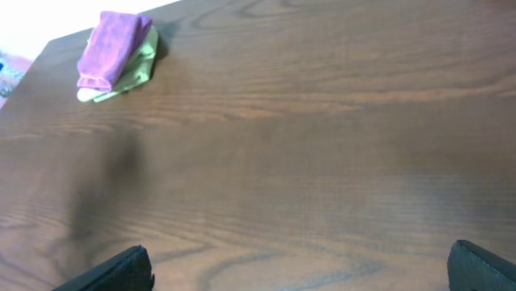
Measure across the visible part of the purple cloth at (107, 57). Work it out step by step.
True size: about 15.0 cm
Endpoints: (93, 88), (128, 14)
Size in pixels = sqrt((128 - 93)^2 + (88 - 14)^2) = 82 px
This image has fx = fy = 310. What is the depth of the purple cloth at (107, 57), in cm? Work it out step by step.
Depth = focal length * true size / size in pixels = 310 * 15.0 / 82 = 56.7 cm
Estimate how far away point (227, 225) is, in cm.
37.1
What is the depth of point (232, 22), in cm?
56.8
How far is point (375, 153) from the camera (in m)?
0.339
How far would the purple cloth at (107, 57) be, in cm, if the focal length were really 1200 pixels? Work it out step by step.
Depth = focal length * true size / size in pixels = 1200 * 15.0 / 82 = 219.5 cm
